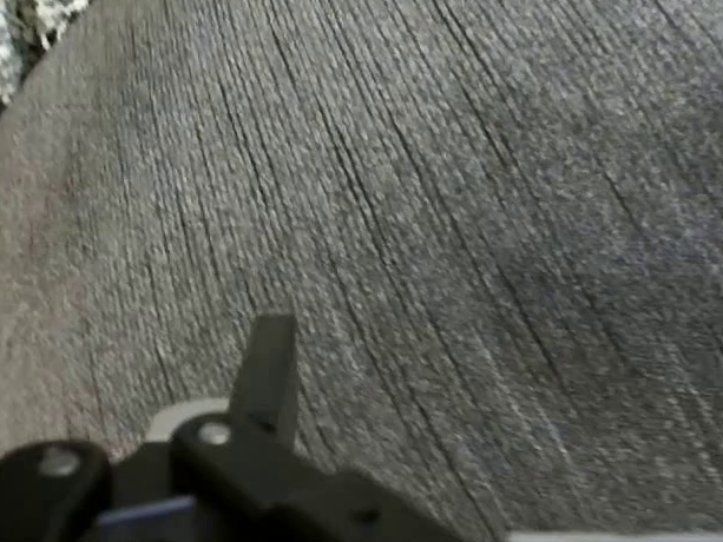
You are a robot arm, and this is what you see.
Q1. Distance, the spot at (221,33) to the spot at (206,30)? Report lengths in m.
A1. Straight line: 0.010 m.

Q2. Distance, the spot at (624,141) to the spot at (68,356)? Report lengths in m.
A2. Straight line: 0.237 m.

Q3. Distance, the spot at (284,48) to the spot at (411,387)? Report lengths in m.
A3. Straight line: 0.162 m.

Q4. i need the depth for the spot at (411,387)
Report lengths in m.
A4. It's 0.285 m away.

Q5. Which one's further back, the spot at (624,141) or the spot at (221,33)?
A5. Probably the spot at (221,33).

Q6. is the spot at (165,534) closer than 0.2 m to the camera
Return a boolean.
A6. true

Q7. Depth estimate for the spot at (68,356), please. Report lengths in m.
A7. 0.364 m or so.

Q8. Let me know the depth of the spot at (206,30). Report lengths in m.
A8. It's 0.398 m away.

